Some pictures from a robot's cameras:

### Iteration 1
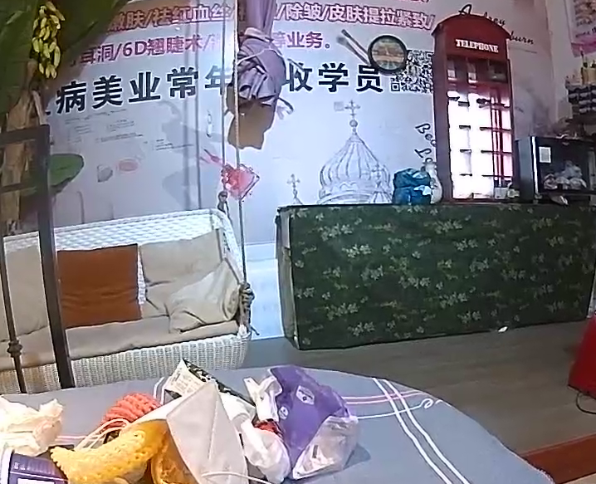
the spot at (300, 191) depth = 2.9 metres

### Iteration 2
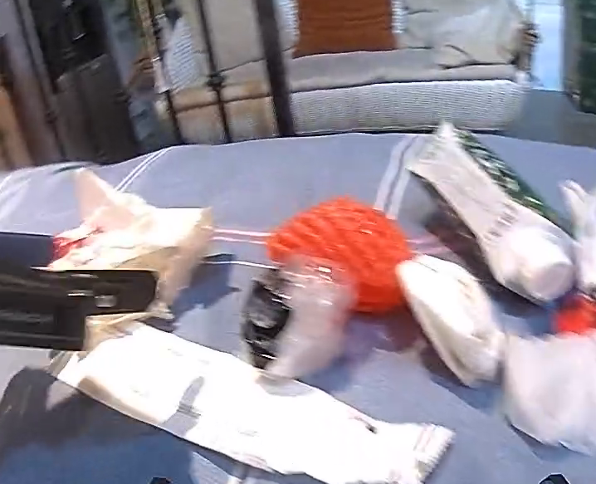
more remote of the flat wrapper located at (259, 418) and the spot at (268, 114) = the spot at (268, 114)
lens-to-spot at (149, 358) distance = 0.3 metres
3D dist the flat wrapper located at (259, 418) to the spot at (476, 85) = 1.2 metres

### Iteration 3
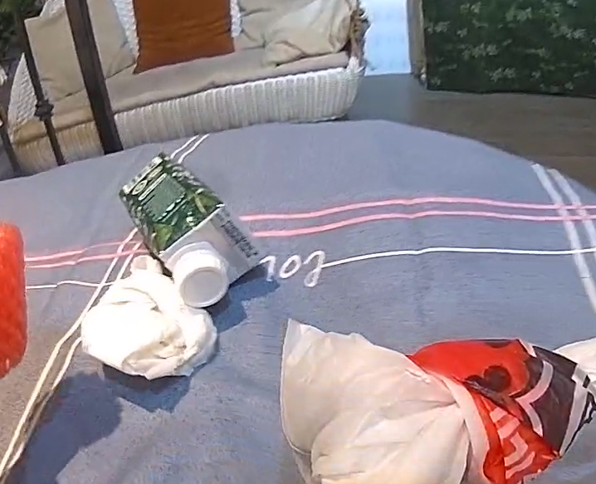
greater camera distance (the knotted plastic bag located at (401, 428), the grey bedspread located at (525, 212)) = the grey bedspread

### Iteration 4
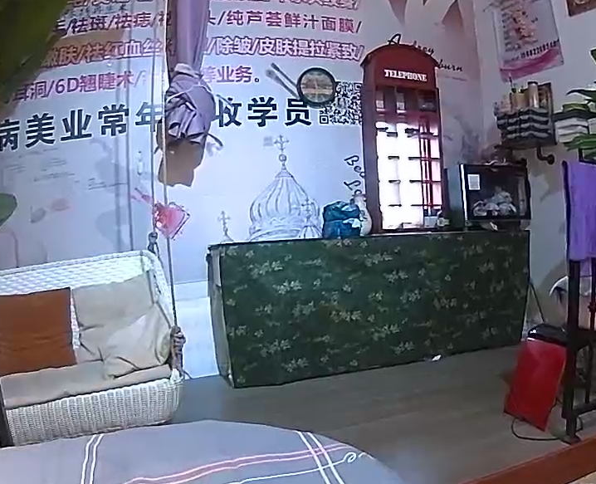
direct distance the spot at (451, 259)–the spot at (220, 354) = 1.4 metres
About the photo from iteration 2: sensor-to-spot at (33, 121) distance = 1.1 metres
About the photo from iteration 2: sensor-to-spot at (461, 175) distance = 0.3 metres
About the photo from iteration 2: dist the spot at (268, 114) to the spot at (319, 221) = 1.2 metres
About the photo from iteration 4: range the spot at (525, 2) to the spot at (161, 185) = 2.5 metres
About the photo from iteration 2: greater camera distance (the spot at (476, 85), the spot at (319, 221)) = the spot at (476, 85)
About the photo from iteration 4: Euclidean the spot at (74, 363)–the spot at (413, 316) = 1.7 metres
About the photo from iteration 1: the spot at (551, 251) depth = 2.7 metres
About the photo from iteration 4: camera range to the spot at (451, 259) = 2.8 metres
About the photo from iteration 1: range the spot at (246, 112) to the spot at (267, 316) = 1.2 metres
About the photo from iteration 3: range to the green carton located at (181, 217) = 0.3 metres
